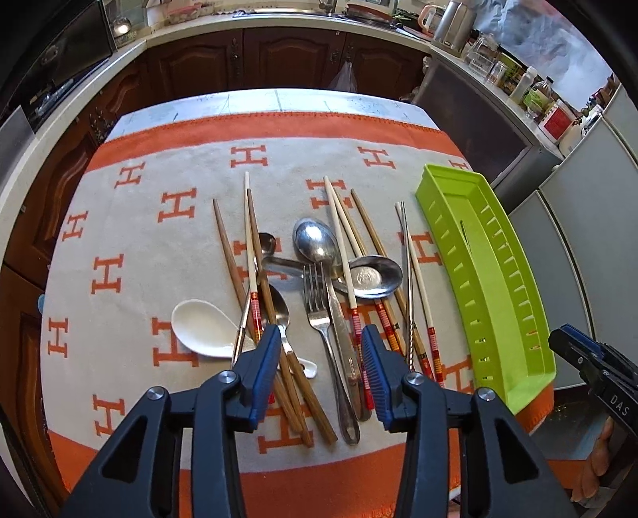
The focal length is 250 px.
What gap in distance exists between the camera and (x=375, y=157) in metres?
0.314

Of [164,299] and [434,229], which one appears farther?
[434,229]

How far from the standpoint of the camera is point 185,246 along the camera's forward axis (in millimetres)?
219

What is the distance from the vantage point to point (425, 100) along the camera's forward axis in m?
0.772

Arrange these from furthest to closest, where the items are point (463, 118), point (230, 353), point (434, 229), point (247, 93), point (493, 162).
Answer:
1. point (463, 118)
2. point (493, 162)
3. point (247, 93)
4. point (434, 229)
5. point (230, 353)

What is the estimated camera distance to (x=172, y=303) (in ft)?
0.642

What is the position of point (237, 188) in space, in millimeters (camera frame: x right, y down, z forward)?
(-90, -93, 257)

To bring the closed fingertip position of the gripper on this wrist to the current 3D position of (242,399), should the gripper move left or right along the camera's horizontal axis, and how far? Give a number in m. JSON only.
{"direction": "left", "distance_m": 0.025}

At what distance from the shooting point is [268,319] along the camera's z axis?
0.631 feet

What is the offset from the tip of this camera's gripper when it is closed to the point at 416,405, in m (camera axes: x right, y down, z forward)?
(0.033, 0.010, -0.062)

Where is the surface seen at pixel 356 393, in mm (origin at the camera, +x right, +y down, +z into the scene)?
(33, 104, 186)

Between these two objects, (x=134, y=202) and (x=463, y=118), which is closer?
(x=134, y=202)

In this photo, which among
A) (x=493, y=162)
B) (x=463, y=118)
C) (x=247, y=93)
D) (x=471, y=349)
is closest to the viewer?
(x=471, y=349)

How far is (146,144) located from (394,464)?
511mm

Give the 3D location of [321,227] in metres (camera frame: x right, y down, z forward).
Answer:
(0.004, -0.044, 0.248)

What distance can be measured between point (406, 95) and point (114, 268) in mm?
1206

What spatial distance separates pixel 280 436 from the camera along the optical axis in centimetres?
16.5

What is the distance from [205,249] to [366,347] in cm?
18.3

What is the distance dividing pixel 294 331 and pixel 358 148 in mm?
263

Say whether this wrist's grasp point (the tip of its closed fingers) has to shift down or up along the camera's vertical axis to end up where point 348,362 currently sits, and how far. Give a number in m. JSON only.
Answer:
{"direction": "down", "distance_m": 0.042}

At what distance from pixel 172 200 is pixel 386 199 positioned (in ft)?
0.835

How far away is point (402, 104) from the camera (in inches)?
16.92

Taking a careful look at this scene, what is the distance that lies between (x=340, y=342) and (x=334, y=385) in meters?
0.038

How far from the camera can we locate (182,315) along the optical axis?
0.168m

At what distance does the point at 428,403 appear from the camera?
63 millimetres

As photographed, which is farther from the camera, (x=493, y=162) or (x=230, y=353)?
(x=493, y=162)

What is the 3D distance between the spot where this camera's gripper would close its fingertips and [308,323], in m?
0.080
